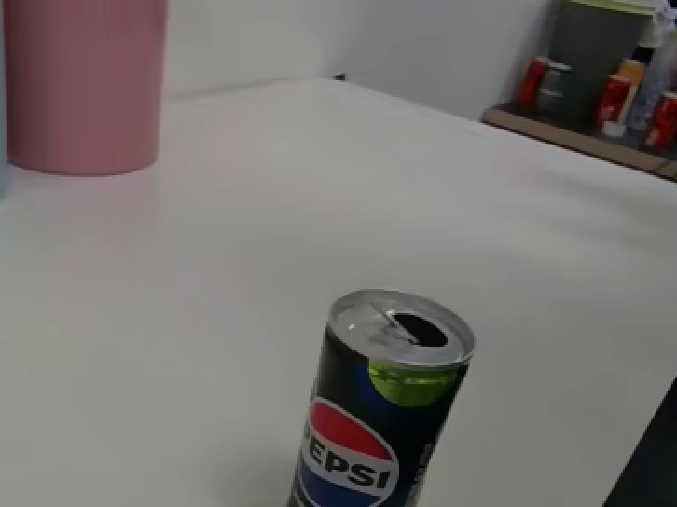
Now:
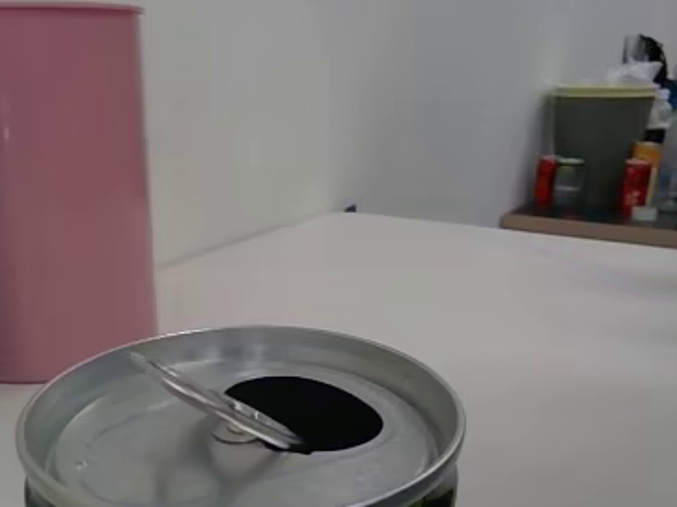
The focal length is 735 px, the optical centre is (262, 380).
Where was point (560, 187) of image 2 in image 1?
[544, 90]
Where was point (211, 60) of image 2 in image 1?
out of view
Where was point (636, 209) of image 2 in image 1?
[608, 124]
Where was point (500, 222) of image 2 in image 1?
[483, 116]
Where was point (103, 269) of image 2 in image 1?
[123, 92]
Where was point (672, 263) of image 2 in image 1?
[590, 170]
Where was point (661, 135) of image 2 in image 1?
[649, 55]
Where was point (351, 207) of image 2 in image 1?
[341, 76]
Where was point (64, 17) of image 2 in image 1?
out of view
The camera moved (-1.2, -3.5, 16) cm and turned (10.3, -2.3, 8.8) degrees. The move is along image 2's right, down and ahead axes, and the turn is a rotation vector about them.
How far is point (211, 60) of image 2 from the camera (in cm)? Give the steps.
Match in image 1: out of view, so can't triangulate
Depth by eye ≈ 71.7 cm
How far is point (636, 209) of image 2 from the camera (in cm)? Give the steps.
Match in image 1: (608, 124)
Lens distortion: small
Corrected for the turn = (608, 124) rotated by (-10.3, 2.3, -8.8) degrees = (594, 212)
Parallax in x = 594 - 636 = -42 px
Pixels from centre = 594 - 262 = 332 px
Depth = (focal length * move right - pixels from centre * move ahead) / parallax = (735 * (-1.2) - 332 * 16) / (-42) = (-882 - 5312) / (-42) = -6194 / (-42) = 147.5 cm
